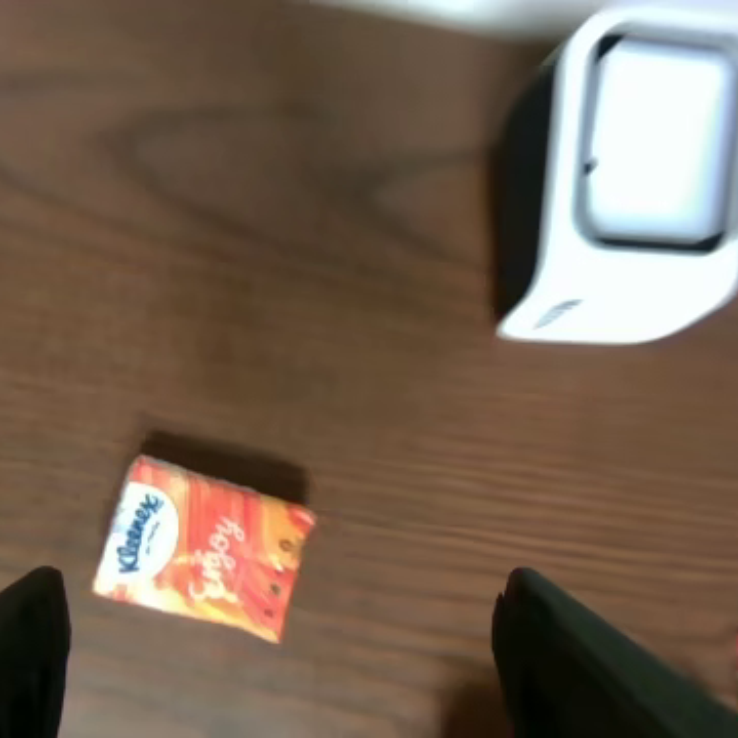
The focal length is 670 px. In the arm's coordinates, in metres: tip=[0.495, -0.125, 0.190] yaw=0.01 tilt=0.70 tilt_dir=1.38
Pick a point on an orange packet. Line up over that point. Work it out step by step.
Orange packet: pixel (206, 536)
Going straight down, the gripper lands at: (206, 557)
Gap right in the picture ≈ 0.000 m
Gap up in the picture ≈ 0.008 m
Picture right, in the arm's axes = (cos(yaw), sin(yaw)) = (cos(0.01), sin(0.01)) = (1.000, 0.010)
Picture up, in the arm's axes = (-sin(yaw), cos(yaw)) = (-0.010, 1.000)
Move = gap right × picture right + gap up × picture up = 0.000 × (1.000, 0.010) + 0.008 × (-0.010, 1.000) = (0.000, 0.008) m
Goal = tip + move = (0.495, -0.125) + (0.000, 0.008) = (0.495, -0.117) m
Distance to move = √(0.000² + 0.008²) = 0.008 m
Lined up before the move (within 0.02 m)? 0.008 < 0.02, so yes
